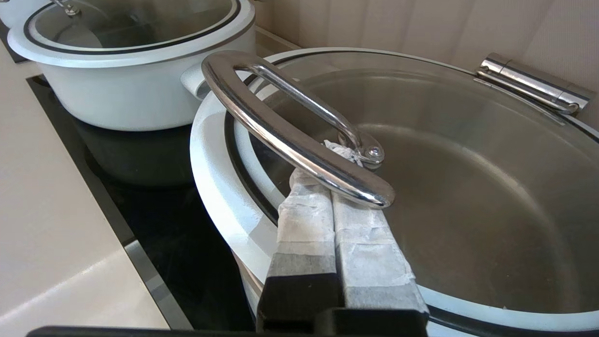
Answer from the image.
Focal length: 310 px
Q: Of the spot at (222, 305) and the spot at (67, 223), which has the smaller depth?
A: The spot at (222, 305).
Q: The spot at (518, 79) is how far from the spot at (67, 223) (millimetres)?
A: About 501 mm.
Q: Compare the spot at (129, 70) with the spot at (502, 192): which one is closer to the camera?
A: The spot at (502, 192).
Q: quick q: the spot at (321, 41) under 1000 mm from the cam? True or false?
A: True.
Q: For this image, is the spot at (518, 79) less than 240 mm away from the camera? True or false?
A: False.
